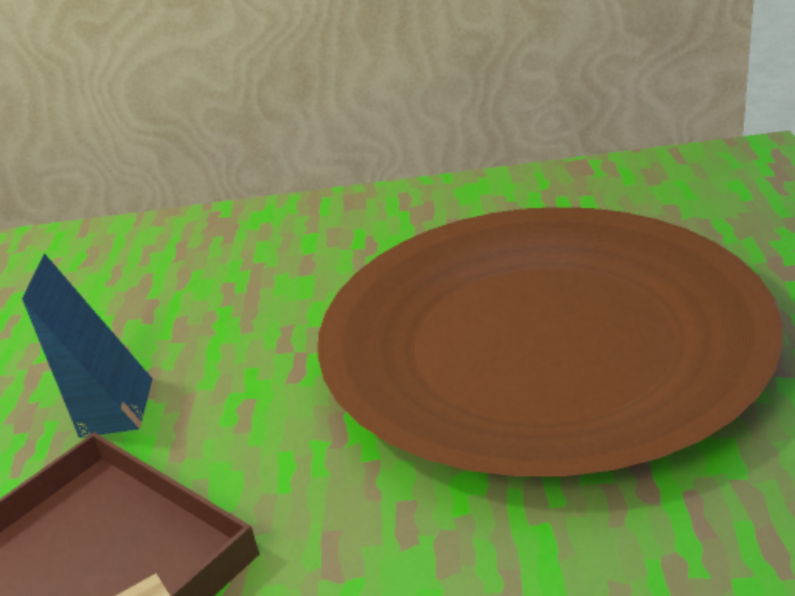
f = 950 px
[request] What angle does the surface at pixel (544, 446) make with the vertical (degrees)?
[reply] 74°.
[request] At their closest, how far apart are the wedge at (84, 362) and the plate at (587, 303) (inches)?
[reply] 4.1 inches.
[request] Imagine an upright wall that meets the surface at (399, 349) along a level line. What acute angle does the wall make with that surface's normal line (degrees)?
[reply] 17°.
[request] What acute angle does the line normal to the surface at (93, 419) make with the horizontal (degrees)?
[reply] 0°.
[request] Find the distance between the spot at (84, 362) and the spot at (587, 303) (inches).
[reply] 11.4 inches.
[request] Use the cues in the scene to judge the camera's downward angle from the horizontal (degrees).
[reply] 33°.
